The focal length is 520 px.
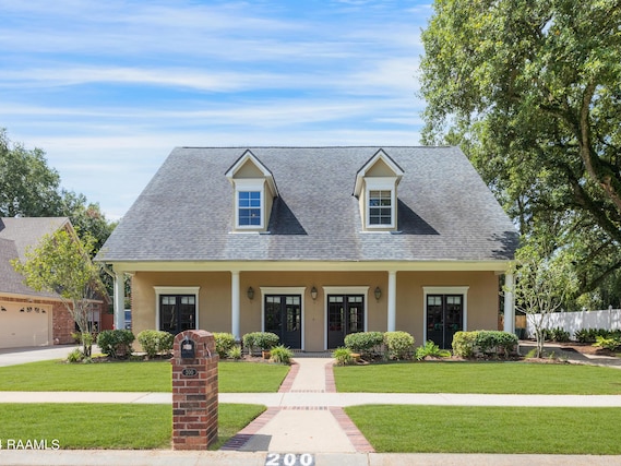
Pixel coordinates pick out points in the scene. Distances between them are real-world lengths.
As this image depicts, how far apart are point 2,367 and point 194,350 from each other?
11.8m

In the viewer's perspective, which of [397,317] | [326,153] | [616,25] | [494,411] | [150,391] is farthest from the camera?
[326,153]

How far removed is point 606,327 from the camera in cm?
2798

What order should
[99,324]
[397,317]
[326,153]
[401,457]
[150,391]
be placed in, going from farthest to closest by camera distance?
1. [99,324]
2. [326,153]
3. [397,317]
4. [150,391]
5. [401,457]

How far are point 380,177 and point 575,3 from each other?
8.15 meters

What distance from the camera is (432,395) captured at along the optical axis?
34.1 ft

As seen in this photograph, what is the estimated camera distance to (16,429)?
24.2 ft

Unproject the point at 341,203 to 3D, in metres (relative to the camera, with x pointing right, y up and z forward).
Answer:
(1.24, 1.19, 21.18)

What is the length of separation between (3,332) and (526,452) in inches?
971

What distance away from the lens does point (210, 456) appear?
6418mm

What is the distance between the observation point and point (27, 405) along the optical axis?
29.9ft

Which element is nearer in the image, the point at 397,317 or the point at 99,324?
the point at 397,317

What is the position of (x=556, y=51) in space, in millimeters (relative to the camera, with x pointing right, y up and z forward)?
(7434, 5483, 15852)

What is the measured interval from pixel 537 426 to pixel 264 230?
13.4m

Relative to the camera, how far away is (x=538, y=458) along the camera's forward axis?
628 centimetres

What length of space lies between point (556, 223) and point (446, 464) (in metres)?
28.6

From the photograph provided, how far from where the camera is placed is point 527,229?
97.5 feet

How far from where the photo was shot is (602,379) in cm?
1266

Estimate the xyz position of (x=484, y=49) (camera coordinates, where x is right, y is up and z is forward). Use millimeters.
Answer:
(5589, 5904, 16873)

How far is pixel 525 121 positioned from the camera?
17.3 meters

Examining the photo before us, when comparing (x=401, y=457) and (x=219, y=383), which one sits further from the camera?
(x=219, y=383)

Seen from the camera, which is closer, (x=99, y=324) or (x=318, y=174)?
(x=318, y=174)

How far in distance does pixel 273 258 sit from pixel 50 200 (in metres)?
33.6
